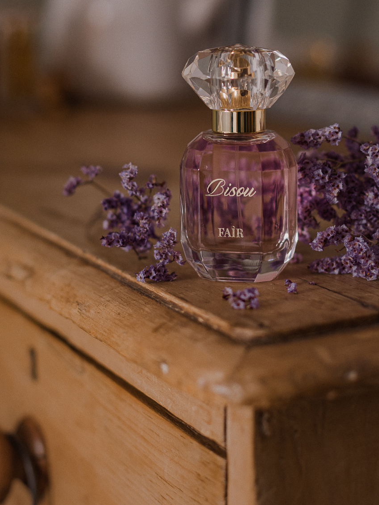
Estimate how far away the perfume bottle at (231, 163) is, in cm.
35.8
